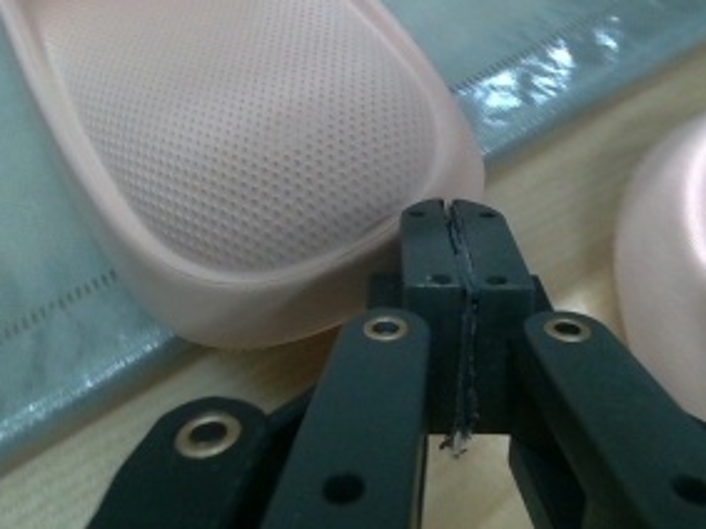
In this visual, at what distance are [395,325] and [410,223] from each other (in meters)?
0.028

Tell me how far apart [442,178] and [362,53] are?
4.0 cm

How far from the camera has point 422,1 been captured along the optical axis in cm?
18.1

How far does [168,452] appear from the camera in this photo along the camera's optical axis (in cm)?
6.0

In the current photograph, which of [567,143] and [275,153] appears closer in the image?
[275,153]

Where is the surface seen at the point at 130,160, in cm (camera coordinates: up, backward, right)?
(2.2, -12.2, -4.7)

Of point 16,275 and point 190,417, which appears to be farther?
point 16,275

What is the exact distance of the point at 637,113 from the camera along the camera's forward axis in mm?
155

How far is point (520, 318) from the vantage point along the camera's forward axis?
0.080 metres

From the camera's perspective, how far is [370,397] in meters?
0.062

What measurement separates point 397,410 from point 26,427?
0.106 m

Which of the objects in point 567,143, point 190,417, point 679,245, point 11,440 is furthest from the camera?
point 567,143

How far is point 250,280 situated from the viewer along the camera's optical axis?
113mm

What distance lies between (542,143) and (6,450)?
0.155 m

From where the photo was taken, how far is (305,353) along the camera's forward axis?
0.433 ft

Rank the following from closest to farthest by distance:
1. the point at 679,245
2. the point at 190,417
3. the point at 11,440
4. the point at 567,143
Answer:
the point at 190,417
the point at 679,245
the point at 11,440
the point at 567,143

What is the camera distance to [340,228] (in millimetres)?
103

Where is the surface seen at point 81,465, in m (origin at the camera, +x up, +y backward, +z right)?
(-0.045, -0.128, -0.060)

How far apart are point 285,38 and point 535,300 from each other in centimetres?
9.2

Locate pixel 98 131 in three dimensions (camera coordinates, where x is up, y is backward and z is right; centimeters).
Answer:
(3.0, -12.7, -5.6)

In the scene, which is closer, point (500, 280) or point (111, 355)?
point (500, 280)

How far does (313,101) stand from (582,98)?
8.5 cm

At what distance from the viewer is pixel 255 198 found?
0.116 m
